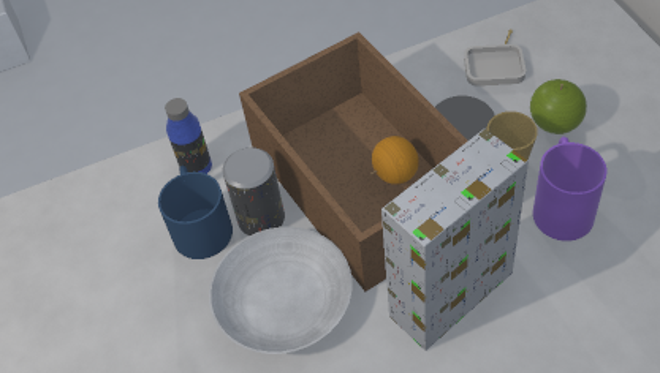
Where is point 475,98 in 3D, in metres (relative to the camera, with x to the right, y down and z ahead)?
(0.222, -0.134, 1.308)

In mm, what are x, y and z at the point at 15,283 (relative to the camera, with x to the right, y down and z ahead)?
(-420, 129, 1192)

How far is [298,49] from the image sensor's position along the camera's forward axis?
267.1 centimetres

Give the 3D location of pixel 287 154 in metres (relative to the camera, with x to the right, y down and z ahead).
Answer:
(-0.055, -0.043, 1.131)

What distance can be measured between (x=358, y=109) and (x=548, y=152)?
1.067 feet

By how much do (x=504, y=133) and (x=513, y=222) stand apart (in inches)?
9.15

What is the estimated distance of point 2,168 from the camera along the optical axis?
2.491 meters

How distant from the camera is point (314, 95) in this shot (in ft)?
4.192

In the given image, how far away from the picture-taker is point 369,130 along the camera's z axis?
1.291 meters

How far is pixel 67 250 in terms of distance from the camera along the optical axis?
1.216 m

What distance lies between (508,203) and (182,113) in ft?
1.511

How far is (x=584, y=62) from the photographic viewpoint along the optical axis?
1.338 metres

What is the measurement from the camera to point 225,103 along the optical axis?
8.412ft

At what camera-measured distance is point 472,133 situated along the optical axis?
4.163 feet

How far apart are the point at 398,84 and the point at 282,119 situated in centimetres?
18.6

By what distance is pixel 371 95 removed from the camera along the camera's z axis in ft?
4.292
